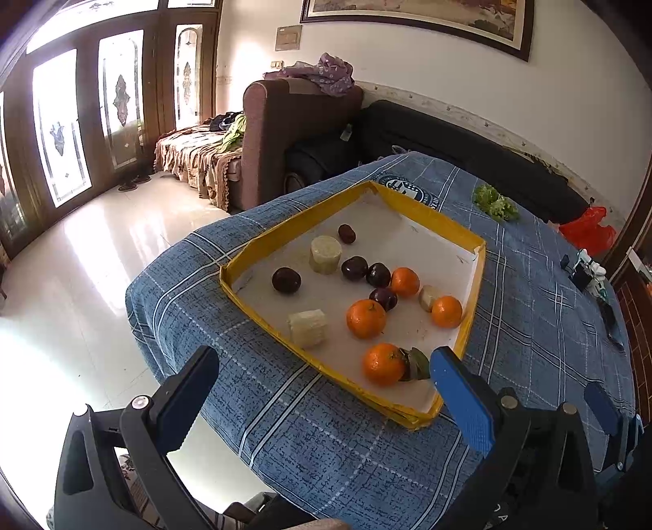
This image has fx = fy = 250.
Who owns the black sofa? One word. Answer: Unknown
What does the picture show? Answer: A table with a blue plaid cloth holds a yellow-rimmed tray of fruit and other small items, with gripper jaws in front and a black sofa and glass-paneled doors behind.
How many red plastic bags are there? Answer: There is one red plastic bag.
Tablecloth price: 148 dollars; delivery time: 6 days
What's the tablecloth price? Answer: 148 dollars
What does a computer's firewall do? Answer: It filters network traffic to block unwanted connections.
How far from the camera would you say the shallow yellow-rimmed tray at (261,248) is? Answer: approx. 0.263 m
